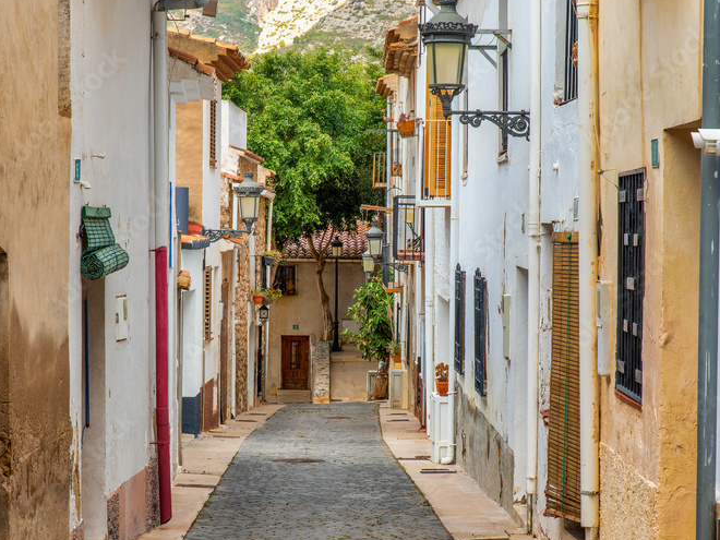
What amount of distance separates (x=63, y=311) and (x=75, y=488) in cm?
144

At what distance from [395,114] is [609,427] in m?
27.6

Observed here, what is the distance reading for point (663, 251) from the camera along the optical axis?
6.98 metres

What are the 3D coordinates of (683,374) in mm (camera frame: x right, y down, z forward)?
(1953, 633, 6939)

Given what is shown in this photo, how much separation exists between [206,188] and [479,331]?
10.8 metres

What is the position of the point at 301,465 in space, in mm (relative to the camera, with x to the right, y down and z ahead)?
(-893, 2987, 17489)

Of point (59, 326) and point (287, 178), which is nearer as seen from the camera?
point (59, 326)

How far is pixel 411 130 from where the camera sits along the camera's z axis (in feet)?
85.7

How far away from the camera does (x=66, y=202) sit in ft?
29.0

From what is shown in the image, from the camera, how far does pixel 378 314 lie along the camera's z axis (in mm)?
35390

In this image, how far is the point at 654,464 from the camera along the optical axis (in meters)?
7.07

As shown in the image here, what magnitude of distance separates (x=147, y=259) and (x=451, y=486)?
18.5ft

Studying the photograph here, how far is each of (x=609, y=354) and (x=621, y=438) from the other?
0.67 m

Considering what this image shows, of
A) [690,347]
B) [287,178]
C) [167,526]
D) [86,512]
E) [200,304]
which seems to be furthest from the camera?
[287,178]

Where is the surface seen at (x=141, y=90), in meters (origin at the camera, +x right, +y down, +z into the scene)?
(-2.19, -1.80, 11.49)

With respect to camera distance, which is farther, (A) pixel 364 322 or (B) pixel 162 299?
(A) pixel 364 322

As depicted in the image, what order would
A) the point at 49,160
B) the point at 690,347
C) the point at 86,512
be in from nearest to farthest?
1. the point at 690,347
2. the point at 49,160
3. the point at 86,512

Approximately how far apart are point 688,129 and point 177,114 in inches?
717

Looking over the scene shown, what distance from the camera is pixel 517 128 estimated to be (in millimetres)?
11623

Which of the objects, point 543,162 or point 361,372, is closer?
point 543,162

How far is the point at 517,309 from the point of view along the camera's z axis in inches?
481

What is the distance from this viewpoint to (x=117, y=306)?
1053cm

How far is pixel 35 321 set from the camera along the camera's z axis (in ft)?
26.5
